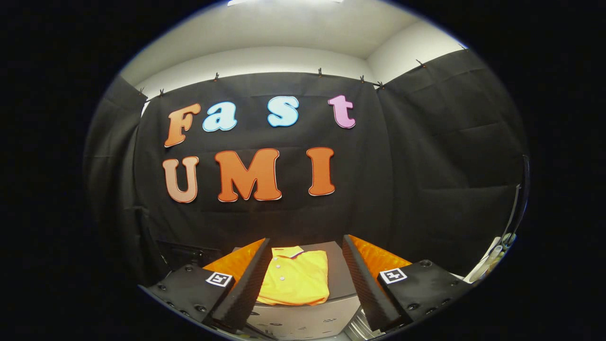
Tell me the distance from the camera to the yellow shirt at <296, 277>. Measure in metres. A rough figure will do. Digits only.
0.29
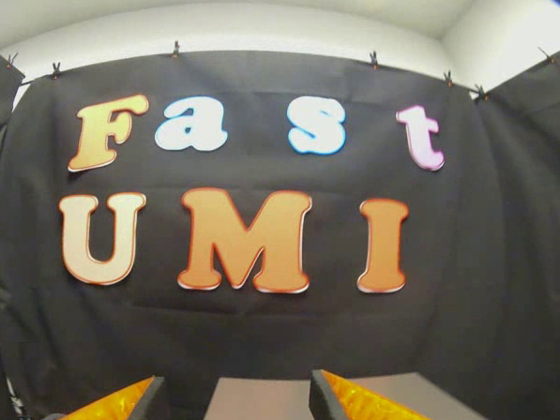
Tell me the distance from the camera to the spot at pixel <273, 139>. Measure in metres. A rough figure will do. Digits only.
0.99
